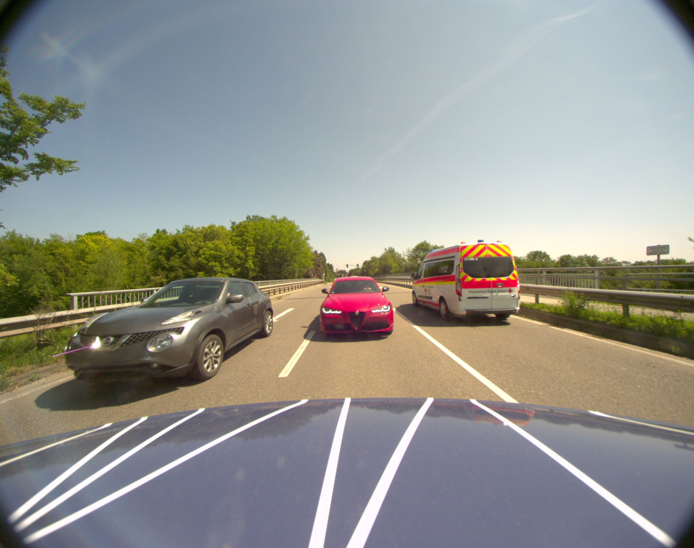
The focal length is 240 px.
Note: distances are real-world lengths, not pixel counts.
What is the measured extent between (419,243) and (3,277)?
57.6 m

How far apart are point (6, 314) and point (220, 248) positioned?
121 ft

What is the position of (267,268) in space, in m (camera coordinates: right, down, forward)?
(-18.72, -1.89, 56.72)

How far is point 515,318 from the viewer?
547cm

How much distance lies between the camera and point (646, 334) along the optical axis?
480 centimetres

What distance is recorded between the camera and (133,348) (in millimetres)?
3118

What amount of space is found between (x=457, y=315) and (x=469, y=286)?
0.99m

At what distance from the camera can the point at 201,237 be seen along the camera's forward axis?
41.8 metres

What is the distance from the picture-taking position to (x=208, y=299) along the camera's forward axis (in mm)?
5995

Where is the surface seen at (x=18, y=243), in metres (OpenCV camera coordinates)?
(-62.92, -6.33, 46.47)

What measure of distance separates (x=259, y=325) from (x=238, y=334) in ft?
3.31

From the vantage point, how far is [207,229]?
42.8 meters

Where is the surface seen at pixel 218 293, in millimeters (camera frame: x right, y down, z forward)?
(-2420, 309, 4543)

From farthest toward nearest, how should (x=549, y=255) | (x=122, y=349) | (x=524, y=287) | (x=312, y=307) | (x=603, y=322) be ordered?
(x=549, y=255) > (x=312, y=307) > (x=603, y=322) > (x=524, y=287) > (x=122, y=349)

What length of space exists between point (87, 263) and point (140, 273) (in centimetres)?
1788

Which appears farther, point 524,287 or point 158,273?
point 158,273

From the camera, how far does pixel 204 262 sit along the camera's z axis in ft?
122

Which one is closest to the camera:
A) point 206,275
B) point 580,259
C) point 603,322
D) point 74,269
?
point 603,322

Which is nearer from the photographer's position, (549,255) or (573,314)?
(573,314)

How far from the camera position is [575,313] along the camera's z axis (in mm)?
6284

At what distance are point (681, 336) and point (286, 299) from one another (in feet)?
55.1

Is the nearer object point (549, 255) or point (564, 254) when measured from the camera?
point (549, 255)

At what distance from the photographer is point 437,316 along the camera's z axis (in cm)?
885
